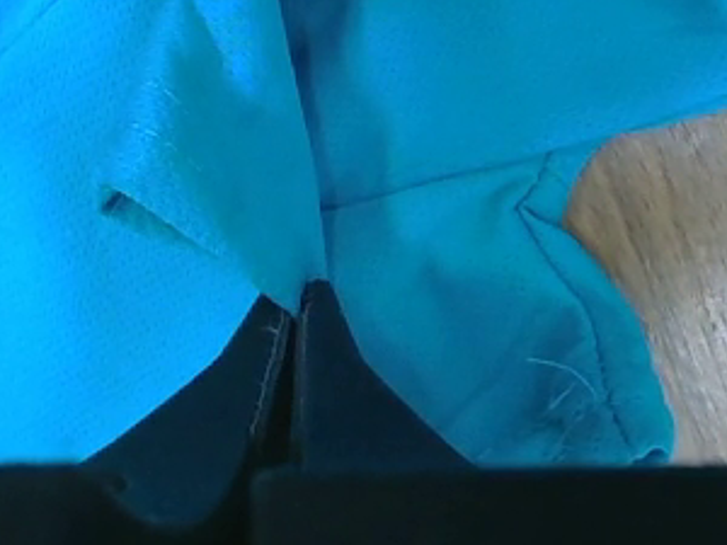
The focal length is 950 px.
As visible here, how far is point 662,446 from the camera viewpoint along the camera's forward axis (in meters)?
0.171

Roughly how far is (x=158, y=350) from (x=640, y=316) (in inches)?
3.35

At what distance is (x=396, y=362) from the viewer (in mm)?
167

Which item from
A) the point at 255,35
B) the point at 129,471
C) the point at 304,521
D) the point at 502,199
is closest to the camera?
the point at 304,521

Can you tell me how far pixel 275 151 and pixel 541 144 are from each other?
0.044 metres

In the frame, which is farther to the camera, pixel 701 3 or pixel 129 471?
pixel 701 3

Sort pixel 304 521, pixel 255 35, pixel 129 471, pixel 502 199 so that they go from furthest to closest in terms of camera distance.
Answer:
pixel 502 199 → pixel 255 35 → pixel 129 471 → pixel 304 521

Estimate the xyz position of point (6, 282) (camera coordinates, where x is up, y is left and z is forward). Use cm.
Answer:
(-0.2, 6.2, 16.4)

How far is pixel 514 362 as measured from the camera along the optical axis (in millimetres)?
166

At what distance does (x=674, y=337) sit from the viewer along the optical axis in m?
0.172

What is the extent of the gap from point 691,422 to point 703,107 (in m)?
0.059

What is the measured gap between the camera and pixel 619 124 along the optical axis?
0.506 feet

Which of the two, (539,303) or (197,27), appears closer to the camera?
(197,27)

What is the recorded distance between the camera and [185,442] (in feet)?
0.288

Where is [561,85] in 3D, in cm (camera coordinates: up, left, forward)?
(3.0, -3.2, 15.4)

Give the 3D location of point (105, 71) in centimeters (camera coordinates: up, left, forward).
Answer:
(3.2, 4.1, 14.6)

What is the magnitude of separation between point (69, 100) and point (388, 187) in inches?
2.14

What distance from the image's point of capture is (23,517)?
0.112 ft

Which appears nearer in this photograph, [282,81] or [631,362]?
[282,81]

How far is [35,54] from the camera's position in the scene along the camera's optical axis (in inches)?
5.84

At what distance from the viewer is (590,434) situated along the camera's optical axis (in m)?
0.170

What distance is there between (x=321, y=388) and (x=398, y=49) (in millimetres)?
74

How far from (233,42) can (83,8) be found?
0.025 meters
